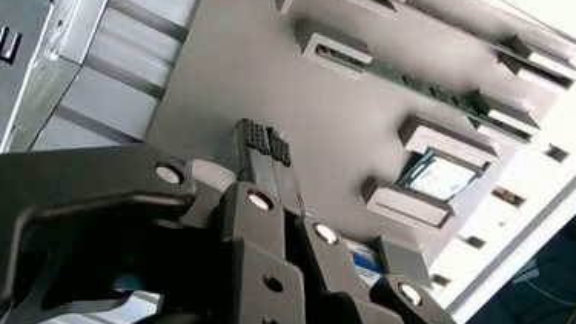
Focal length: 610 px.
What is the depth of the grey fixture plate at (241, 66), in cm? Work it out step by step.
Real span ≈ 21.3 cm
Edge pixels: (196, 15), (507, 161)
Span in the image = √((507 - 196)² + (161 - 15)²) = 344 px
Distance from the camera = focal length · real span / span in the image = 610 · 21.3 / 344 = 37.8 cm
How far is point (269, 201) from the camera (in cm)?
13.3
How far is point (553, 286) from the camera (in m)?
1.45
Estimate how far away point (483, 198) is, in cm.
39.6
